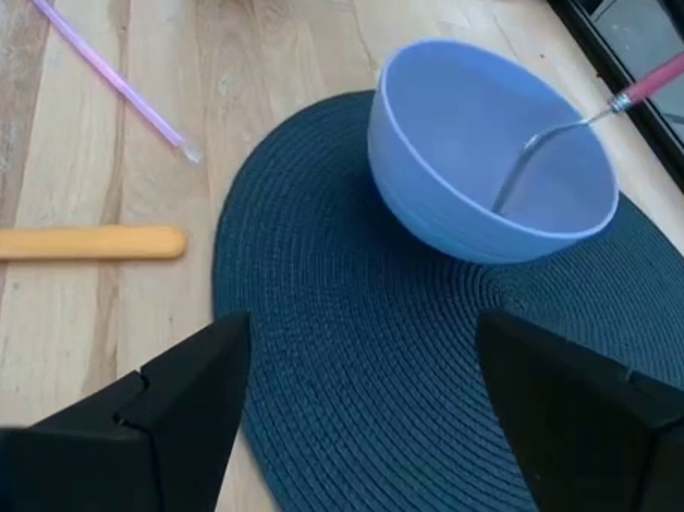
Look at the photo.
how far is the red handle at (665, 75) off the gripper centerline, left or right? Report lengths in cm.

Right 17.1 centimetres

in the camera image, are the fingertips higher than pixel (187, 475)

Yes

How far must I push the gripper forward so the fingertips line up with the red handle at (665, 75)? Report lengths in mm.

About 170 millimetres

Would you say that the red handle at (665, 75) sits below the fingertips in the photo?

No

